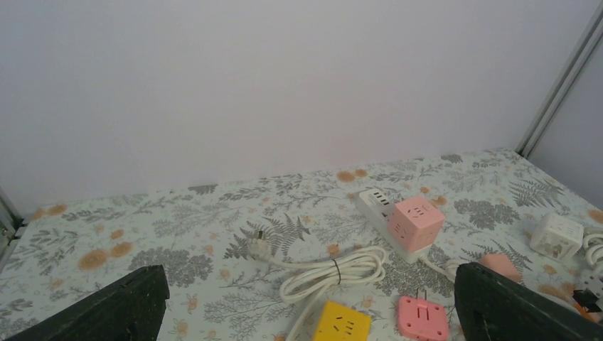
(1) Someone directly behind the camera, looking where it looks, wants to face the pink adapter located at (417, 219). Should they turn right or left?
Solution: right
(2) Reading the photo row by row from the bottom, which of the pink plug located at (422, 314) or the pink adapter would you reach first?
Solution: the pink plug
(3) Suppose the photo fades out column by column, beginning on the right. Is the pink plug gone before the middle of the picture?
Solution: yes
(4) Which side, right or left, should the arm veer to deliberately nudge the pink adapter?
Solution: right
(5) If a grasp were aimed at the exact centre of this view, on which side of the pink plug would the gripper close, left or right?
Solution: left
